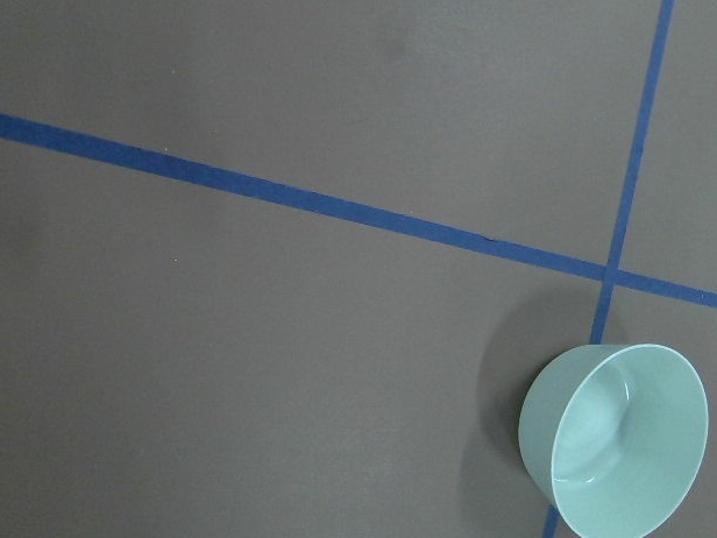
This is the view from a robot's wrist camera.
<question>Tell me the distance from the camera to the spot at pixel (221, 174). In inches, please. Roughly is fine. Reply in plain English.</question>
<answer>It's roughly 10 in from the lens.</answer>
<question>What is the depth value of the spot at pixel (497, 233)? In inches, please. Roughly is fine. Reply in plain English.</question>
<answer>Depth: 12 in.</answer>
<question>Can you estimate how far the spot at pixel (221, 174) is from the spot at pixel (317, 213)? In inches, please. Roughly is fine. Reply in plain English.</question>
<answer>It's about 2 in.</answer>
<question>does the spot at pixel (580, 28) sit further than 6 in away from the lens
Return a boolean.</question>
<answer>True</answer>
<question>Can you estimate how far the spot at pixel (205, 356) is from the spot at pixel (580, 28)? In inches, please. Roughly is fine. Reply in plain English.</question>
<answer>11 in</answer>
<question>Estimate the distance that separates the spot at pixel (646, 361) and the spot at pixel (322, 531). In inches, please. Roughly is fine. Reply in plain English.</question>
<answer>About 9 in.</answer>
